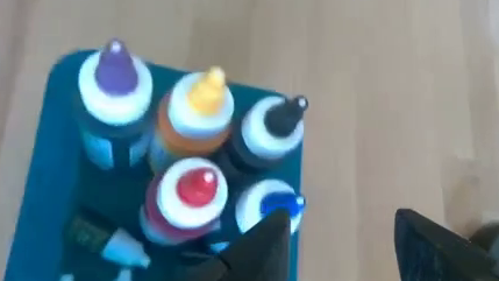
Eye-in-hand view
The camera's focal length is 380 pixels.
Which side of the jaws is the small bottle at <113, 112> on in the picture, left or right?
Left.
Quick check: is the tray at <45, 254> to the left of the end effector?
Yes.
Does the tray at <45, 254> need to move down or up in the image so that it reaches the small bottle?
Up.
